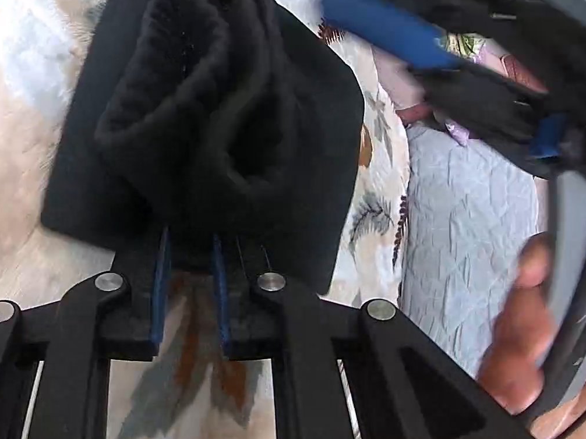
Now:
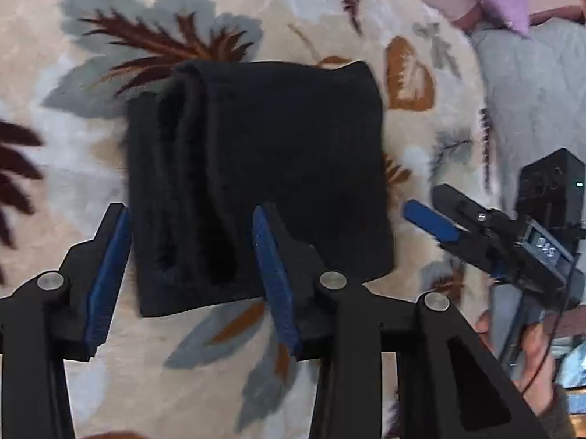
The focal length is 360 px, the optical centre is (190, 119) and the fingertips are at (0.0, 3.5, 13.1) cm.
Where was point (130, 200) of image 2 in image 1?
[78, 76]
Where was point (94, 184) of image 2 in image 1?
[43, 34]
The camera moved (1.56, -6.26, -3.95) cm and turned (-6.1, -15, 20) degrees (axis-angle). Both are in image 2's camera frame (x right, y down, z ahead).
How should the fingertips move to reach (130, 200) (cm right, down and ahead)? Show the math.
In image 1: (78, 76)
Lens distortion: small
With the camera's turn undone = (78, 76) rotated by (6.1, 15, -20) degrees = (159, 64)
Disparity in y = 64 - 200 = -136 px
Pixels from centre = 64 - 119 = -55 px
Depth = (focal length * move down - pixels from centre * move ahead) / disparity = (360 * (-6.26) - (-55) * (-3.95)) / (-136) = (-2253.6 - 217.25) / (-136) = -2470.85 / (-136) = 18.2 cm
Right of the camera = (x - centre x) * depth / focal length = (130 - 190) * 18.2 / 360 = -3.0 cm
Down from the camera = (y - centre y) * depth / focal length = (200 - 119) * 18.2 / 360 = 4.1 cm
Offset = (right, down, depth) - fingertips = (-3.0, 4.1, 18.2) - (0.0, 3.5, 13.1) = (-3.0, 0.6, 5.1) cm
Between the fingers? no
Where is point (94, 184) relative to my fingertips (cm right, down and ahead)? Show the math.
In image 1: (43, 34)
Lens distortion: noticeable, but triangulation still works here
With the camera's turn undone = (43, 34) rotated by (6.1, 15, -20) degrees = (116, 39)
Disparity in y = 39 - 184 = -145 px
Pixels from centre = 39 - 119 = -80 px
Depth = (focal length * move down - pixels from centre * move ahead) / disparity = (360 * (-6.26) - (-80) * (-3.95)) / (-145) = (-2253.6 - 316) / (-145) = -2569.6 / (-145) = 17.7 cm
Right of the camera ≈ -4.9 cm
Down from the camera ≈ 3.3 cm
Offset = (right, down, depth) - fingertips = (-4.9, 3.3, 17.7) - (0.0, 3.5, 13.1) = (-4.9, -0.2, 4.6) cm
Between the fingers? no
